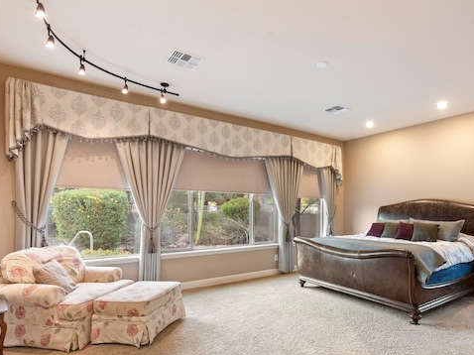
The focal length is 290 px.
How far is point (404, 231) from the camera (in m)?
4.66
